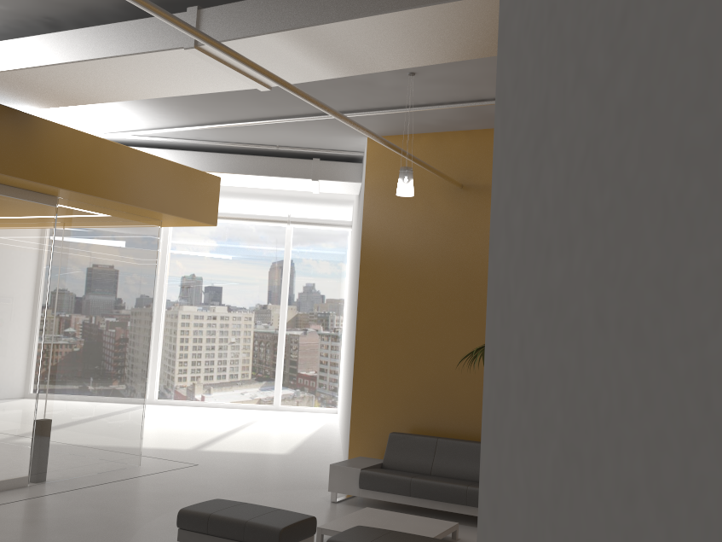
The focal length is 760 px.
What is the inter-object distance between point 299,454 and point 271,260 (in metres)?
6.98

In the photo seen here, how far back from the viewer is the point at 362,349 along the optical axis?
975 cm

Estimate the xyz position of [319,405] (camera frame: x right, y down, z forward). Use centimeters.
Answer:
(-97, 311, 1770)

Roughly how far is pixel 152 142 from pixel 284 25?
20.6 ft

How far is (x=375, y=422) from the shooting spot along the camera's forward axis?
9560mm

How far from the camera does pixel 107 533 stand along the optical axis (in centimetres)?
694

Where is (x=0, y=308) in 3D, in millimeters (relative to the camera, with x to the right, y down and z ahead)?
(-3884, 402, 8273)

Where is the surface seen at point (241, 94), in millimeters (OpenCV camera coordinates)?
(-1342, -1986, 8496)

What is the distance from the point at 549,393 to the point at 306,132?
905 centimetres

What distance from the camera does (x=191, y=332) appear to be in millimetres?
17701

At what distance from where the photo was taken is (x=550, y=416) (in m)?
1.23

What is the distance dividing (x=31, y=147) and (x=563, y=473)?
313 inches

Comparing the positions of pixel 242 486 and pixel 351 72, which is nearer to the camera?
pixel 351 72

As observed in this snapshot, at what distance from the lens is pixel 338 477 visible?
28.1ft

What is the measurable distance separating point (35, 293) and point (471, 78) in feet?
17.7

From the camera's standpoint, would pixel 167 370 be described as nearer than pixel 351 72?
No

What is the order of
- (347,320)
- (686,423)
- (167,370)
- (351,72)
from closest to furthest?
(686,423)
(351,72)
(347,320)
(167,370)

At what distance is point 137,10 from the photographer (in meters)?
6.36

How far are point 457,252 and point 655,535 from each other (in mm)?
8510

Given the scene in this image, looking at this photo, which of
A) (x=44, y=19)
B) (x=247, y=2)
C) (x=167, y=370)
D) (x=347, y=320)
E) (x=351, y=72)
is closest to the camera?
(x=247, y=2)

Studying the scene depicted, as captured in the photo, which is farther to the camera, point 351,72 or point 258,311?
point 258,311

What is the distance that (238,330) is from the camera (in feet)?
58.2

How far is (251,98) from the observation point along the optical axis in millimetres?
8634
